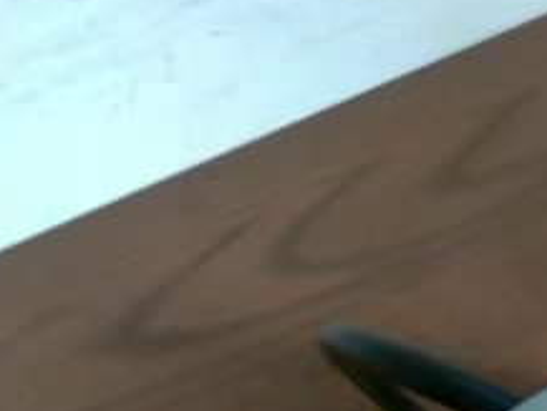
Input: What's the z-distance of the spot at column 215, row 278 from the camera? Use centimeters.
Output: 46.0 centimeters
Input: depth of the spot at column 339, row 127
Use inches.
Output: 20.9 inches
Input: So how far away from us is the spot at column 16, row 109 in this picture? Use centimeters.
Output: 46.3 centimeters
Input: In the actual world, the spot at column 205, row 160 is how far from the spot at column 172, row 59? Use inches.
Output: 3.0 inches
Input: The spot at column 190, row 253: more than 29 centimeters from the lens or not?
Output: yes
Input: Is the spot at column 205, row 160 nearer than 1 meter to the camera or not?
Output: yes
